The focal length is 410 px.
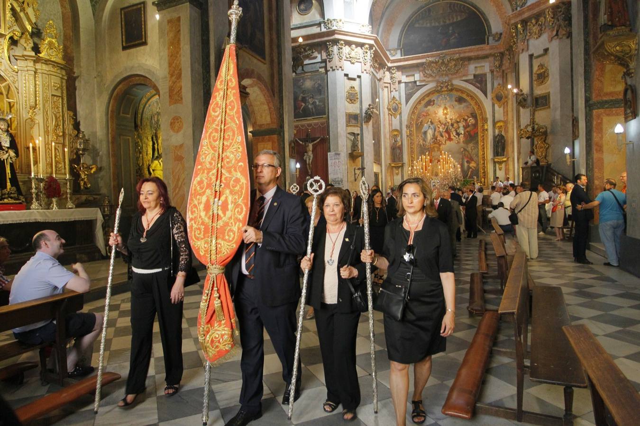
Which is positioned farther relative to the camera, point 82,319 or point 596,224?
point 596,224

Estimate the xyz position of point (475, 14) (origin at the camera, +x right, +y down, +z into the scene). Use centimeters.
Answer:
(1003, -1277, 2627)

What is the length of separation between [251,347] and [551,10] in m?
20.6

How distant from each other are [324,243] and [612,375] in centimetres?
180

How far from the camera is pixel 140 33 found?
33.9ft

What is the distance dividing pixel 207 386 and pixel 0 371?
2130 mm

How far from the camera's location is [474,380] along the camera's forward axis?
10.3ft

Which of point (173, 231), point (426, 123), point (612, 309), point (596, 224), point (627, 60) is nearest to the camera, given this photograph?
point (173, 231)

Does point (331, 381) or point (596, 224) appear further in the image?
point (596, 224)

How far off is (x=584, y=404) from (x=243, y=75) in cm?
974

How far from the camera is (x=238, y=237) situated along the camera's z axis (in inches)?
108

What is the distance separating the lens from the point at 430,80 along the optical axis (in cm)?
2695

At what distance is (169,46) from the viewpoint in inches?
344

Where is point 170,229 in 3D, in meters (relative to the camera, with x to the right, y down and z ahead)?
(-1.19, 0.13, 3.26)

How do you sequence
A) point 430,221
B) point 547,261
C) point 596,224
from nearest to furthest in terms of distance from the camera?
point 430,221, point 547,261, point 596,224

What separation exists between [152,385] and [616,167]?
531 inches

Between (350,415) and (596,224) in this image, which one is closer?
(350,415)

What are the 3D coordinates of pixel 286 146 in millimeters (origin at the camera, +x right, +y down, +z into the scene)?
(-1013, -2005, 12195)

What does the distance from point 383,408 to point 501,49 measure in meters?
26.8

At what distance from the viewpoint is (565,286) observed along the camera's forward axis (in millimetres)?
6672

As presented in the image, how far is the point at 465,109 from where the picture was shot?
26.8 metres

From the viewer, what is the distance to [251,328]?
2957 millimetres

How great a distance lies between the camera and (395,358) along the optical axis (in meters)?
2.59
